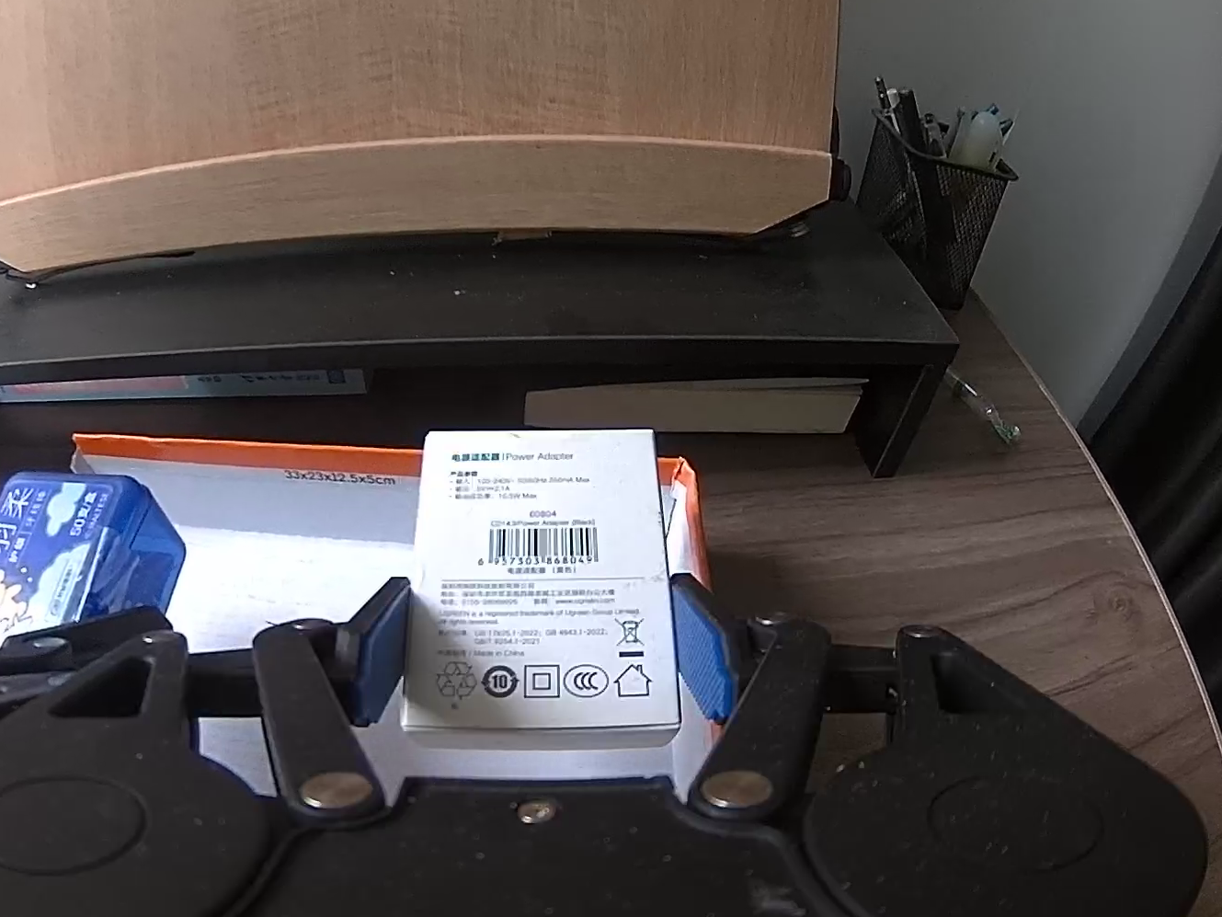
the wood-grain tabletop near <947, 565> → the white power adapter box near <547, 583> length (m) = 0.20
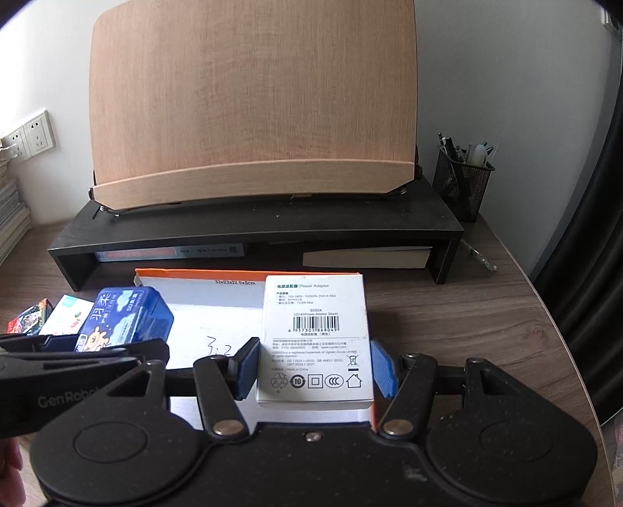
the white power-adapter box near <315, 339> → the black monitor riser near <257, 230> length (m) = 0.15
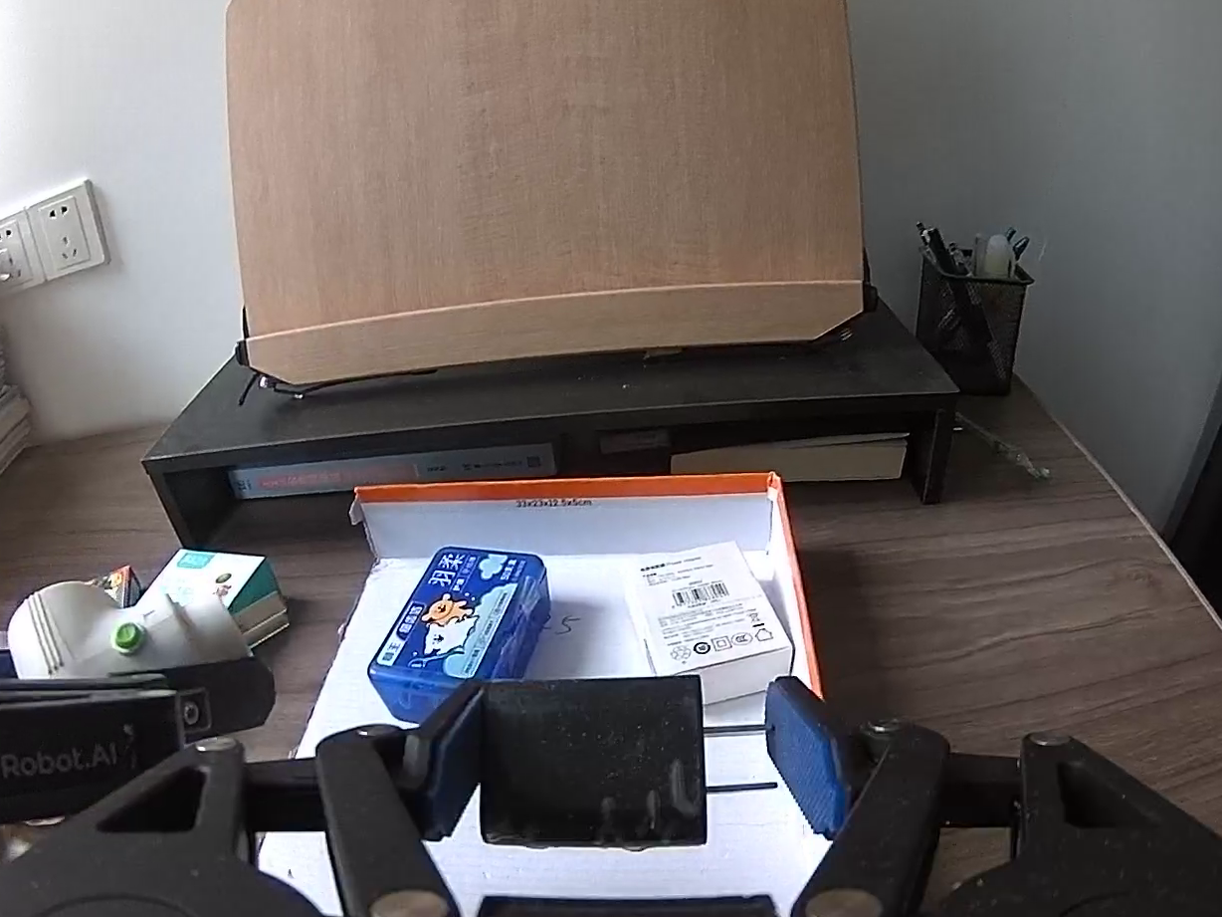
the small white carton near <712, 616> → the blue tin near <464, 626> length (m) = 0.11
